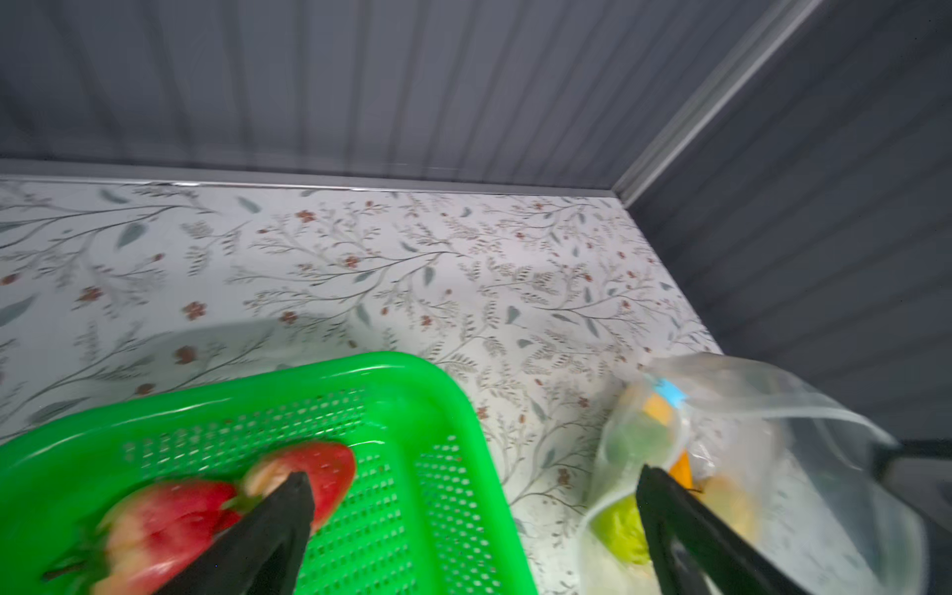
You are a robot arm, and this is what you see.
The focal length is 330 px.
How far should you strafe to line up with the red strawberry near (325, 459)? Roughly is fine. Left by 11cm.
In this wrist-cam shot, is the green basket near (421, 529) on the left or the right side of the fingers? Left.
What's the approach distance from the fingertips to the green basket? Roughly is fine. About 11cm.
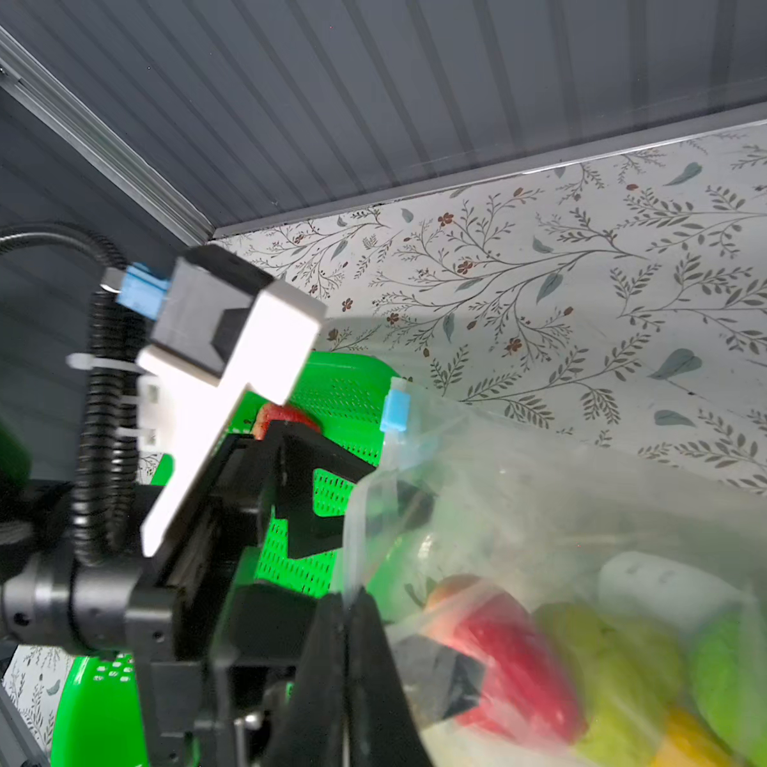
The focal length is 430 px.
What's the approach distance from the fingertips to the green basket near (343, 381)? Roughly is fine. About 27cm.
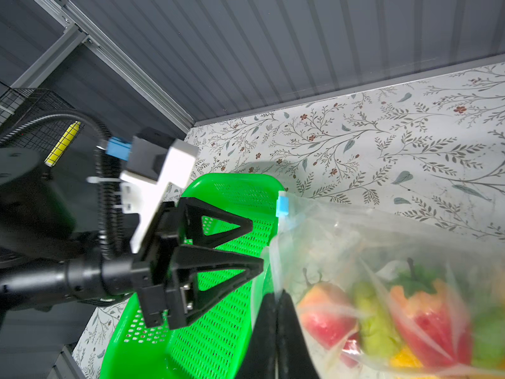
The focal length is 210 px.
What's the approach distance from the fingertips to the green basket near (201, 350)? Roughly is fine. About 15cm.
